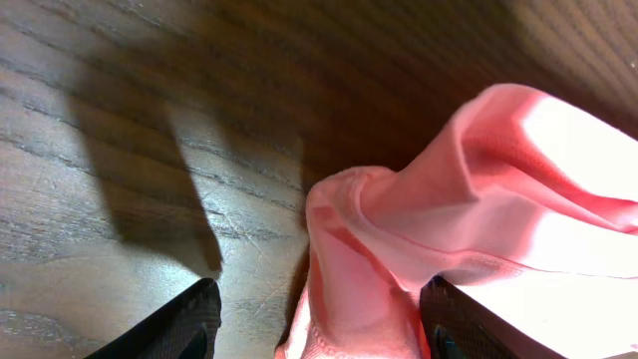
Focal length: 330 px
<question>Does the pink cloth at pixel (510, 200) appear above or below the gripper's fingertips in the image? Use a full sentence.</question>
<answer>The pink cloth at pixel (510, 200) appears above the gripper's fingertips in the image.</answer>
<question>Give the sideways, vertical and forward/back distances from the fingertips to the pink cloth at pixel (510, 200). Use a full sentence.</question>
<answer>To bring the fingertips to the pink cloth, the gripper must move 5.9 centimetres to the right, 2.3 centimetres up and 1.5 centimetres forward.</answer>
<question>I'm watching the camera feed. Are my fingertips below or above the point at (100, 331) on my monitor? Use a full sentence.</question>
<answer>The fingertips appear above the point at (100, 331) in the camera image.</answer>
